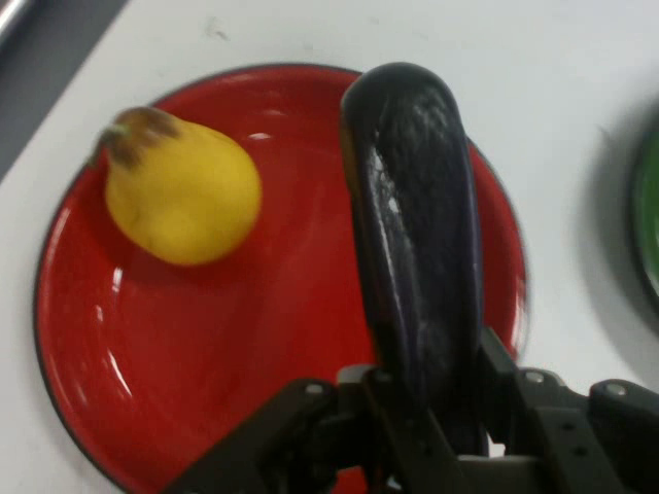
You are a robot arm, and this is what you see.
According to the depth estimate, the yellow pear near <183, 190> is 29 centimetres from the camera.
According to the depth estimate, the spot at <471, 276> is 16 centimetres from the camera.
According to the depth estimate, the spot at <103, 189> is 33 centimetres from the camera.
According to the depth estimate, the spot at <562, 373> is 33 centimetres from the camera.
